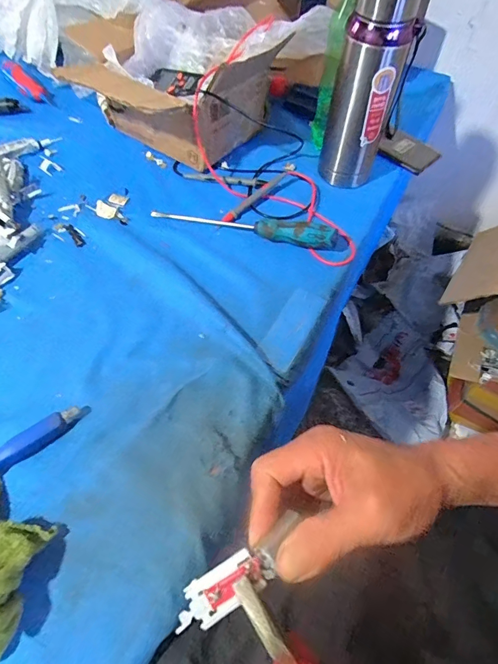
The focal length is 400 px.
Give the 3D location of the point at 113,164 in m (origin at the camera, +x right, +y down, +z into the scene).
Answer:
(-0.206, -0.254, 0.608)

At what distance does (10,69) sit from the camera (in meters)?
0.71

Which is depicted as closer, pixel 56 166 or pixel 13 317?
pixel 13 317

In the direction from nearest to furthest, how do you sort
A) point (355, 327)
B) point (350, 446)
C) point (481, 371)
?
point (350, 446), point (481, 371), point (355, 327)

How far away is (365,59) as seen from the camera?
1.478ft

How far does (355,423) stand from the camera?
1.01 metres

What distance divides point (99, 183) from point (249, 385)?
391mm

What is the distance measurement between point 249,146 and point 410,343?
704 mm

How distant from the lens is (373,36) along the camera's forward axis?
449mm

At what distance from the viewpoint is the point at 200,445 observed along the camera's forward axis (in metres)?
0.38

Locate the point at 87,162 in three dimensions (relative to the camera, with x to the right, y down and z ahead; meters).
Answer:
(-0.247, -0.259, 0.613)

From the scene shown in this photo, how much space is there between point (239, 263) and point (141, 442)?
246 millimetres

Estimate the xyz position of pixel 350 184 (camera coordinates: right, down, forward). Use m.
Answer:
(0.148, -0.215, 0.585)

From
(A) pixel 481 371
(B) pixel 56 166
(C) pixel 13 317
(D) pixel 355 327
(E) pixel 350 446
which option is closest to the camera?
(E) pixel 350 446

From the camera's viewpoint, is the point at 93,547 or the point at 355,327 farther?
the point at 355,327

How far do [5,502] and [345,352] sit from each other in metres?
0.92

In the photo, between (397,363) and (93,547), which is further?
(397,363)

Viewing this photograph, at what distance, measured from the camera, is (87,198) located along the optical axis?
568mm

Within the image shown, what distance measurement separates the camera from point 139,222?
544mm

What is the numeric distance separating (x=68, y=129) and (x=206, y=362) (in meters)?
0.49

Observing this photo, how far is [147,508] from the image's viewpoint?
0.35 meters

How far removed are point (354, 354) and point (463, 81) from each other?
0.66m

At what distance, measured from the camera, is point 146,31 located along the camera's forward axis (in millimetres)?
608
